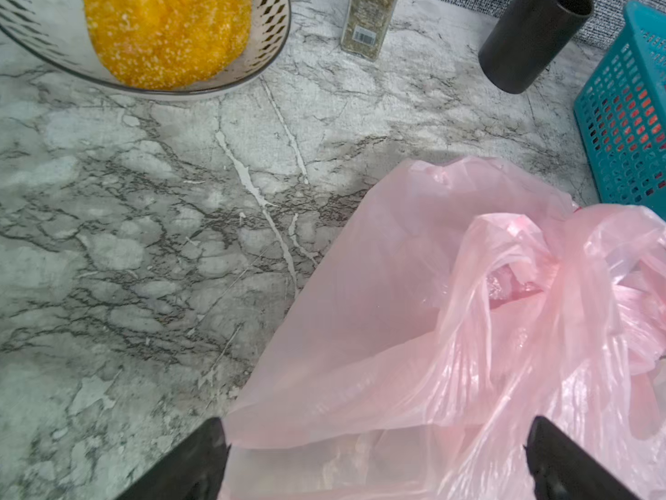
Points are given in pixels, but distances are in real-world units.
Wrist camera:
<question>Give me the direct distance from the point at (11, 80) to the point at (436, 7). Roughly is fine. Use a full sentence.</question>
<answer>The actual distance between the point at (11, 80) and the point at (436, 7) is close to 17 inches.</answer>
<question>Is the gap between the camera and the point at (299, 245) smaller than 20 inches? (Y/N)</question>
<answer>Y</answer>
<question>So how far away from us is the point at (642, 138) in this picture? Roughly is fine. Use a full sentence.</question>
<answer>From the lens, the point at (642, 138) is about 11 inches away.</answer>
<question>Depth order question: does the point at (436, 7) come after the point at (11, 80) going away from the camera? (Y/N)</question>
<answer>Y</answer>
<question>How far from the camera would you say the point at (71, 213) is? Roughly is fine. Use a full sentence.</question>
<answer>Relative to the camera, the point at (71, 213) sits at a depth of 9 inches.</answer>
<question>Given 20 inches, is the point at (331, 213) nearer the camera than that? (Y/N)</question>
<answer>Y</answer>
